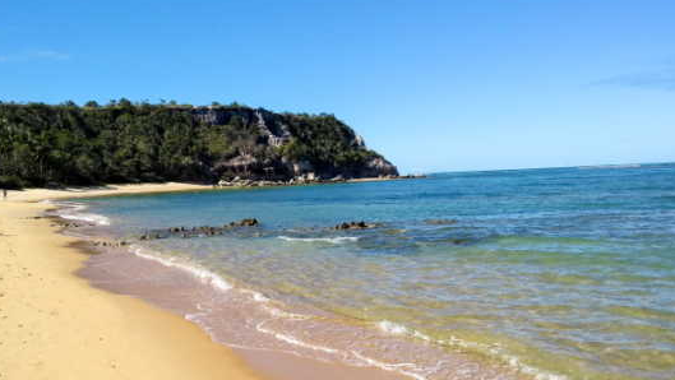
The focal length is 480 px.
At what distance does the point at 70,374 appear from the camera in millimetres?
5636

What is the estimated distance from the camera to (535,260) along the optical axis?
13.5 metres

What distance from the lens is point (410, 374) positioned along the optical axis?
20.0ft

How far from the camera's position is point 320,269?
13.3 m

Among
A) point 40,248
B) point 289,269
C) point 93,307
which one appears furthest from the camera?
point 40,248

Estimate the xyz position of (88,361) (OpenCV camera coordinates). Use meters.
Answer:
(-3.32, 2.29, 6.18)

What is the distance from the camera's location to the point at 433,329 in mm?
7723

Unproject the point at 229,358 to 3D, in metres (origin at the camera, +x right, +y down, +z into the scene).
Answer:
(-1.56, 2.44, 6.74)

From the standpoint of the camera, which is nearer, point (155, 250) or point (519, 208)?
point (155, 250)

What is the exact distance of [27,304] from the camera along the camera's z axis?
897 centimetres

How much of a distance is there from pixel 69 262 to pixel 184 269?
416 centimetres

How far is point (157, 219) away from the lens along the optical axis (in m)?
32.8

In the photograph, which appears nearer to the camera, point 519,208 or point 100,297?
point 100,297

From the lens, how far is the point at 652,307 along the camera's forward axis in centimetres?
847

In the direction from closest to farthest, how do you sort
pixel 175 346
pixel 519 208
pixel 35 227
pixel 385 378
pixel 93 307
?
pixel 385 378 → pixel 175 346 → pixel 93 307 → pixel 35 227 → pixel 519 208

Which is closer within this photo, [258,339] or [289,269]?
[258,339]

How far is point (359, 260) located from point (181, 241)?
9637 millimetres

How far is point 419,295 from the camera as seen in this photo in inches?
396

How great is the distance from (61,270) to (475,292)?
36.9 ft

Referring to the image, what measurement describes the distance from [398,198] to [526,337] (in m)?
51.9

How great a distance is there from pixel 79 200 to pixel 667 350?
6564cm

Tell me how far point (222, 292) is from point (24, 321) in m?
4.17

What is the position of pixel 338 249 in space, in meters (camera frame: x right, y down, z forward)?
(0.04, 2.17, 17.26)
